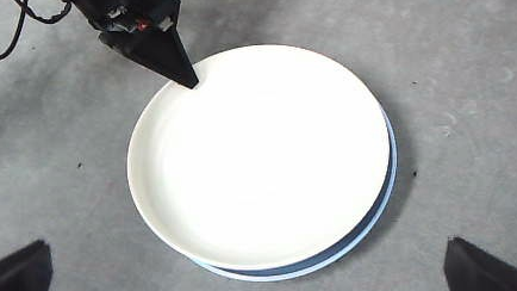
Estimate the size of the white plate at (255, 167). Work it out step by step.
Physical size ≈ 20.6 cm
Edge pixels: (131, 189), (384, 126)
Size in pixels = √((384 - 131)² + (189 - 126)²) = 261 px
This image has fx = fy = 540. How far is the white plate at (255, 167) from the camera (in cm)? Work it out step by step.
Distance = focal length × physical size / size in pixels = 540 × 20.6 / 261 = 42.6 cm
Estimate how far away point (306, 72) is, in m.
0.462
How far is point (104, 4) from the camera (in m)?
0.390
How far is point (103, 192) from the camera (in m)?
0.477
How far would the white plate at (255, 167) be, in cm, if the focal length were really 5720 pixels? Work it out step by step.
Distance = focal length × physical size / size in pixels = 5720 × 20.6 / 261 = 451.5 cm
